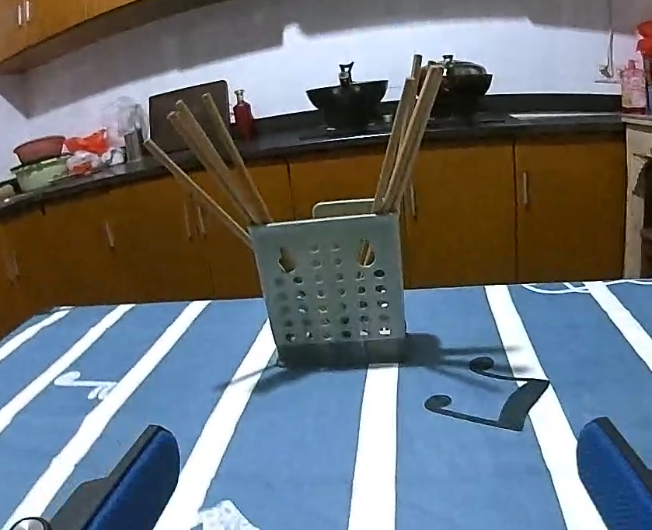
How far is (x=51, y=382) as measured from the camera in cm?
48.9

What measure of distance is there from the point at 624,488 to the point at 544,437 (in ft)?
0.858

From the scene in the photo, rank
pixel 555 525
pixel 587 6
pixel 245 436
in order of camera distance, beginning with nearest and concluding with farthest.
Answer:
1. pixel 555 525
2. pixel 245 436
3. pixel 587 6

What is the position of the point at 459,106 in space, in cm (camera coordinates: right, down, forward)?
(49.2, -60.5, 169.6)

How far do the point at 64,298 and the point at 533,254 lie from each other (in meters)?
1.990

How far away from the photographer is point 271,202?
1.684 meters

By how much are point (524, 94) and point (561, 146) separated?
0.602m

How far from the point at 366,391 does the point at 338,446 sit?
0.247 ft

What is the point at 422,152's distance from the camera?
1.542 metres

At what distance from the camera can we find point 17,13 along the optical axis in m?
1.803

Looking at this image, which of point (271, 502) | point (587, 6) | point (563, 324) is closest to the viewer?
point (271, 502)

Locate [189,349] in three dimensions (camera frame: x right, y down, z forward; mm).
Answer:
(-160, 95, 535)

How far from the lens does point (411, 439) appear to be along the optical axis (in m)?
0.337

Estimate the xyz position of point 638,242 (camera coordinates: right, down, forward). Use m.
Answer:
(1.055, -0.089, 1.383)

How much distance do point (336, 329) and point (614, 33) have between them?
84.58 inches

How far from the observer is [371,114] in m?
1.765

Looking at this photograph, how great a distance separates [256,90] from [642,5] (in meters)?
1.893

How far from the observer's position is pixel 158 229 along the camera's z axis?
1790 mm

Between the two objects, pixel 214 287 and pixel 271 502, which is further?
pixel 214 287

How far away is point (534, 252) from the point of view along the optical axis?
1.580 metres

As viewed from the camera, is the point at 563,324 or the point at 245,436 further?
the point at 563,324

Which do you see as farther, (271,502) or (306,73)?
(306,73)

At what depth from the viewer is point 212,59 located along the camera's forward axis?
6.933 feet
